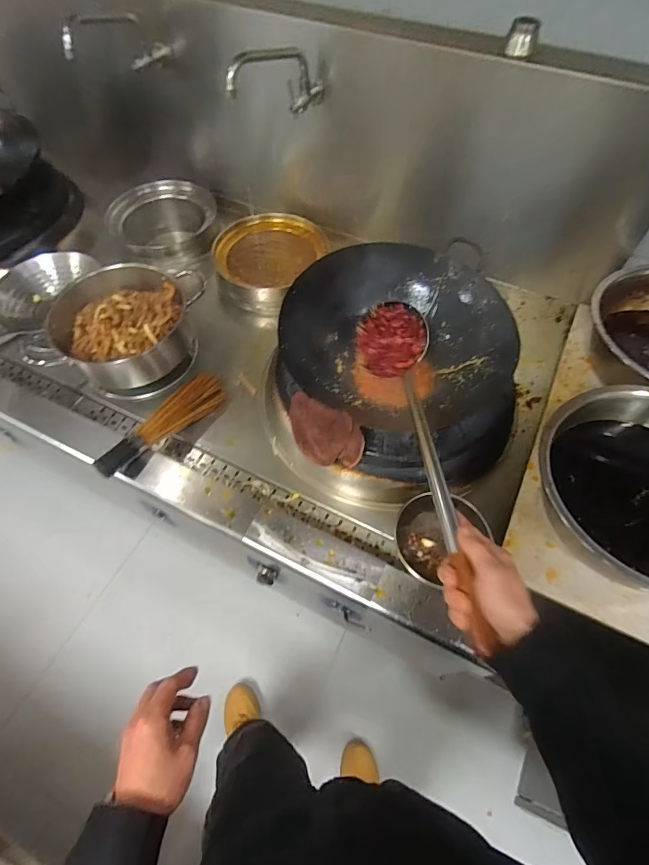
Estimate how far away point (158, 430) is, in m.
0.875
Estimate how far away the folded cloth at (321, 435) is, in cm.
74.9
